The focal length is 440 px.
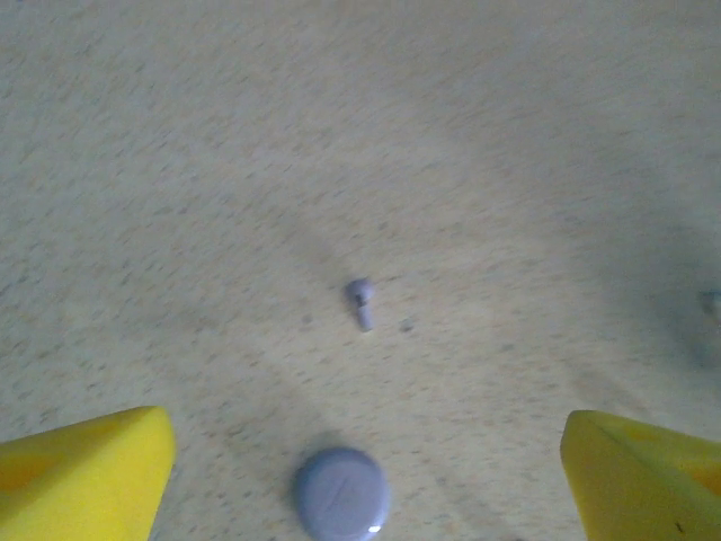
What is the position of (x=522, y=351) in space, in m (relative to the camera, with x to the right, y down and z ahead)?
(0.110, 0.055, 0.297)

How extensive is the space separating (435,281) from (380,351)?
6.3 centimetres

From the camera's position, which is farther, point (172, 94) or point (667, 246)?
point (667, 246)

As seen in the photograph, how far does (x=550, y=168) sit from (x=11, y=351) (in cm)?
38.8

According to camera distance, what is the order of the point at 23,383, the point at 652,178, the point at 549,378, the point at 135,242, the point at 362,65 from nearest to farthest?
the point at 23,383
the point at 135,242
the point at 549,378
the point at 362,65
the point at 652,178

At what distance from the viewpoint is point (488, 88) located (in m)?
0.376

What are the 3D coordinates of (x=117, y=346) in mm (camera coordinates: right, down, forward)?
(-137, 43, 246)

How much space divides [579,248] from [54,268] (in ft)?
1.175

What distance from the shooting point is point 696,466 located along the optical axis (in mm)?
67

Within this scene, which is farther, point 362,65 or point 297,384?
point 362,65

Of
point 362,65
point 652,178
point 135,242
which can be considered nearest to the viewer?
point 135,242

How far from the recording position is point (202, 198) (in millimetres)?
287

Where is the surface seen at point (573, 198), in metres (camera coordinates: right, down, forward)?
(0.173, -0.057, 0.353)

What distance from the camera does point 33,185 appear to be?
0.267 m

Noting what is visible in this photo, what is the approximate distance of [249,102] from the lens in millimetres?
320

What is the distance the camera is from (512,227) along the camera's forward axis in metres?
0.331

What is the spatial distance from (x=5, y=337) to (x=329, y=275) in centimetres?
18.3

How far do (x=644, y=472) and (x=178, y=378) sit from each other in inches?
9.18

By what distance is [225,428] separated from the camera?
24.3cm

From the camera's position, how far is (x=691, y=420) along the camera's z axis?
0.306 metres

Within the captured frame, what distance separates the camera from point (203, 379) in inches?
9.82

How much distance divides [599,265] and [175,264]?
30.6cm

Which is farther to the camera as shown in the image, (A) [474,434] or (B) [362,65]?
(B) [362,65]
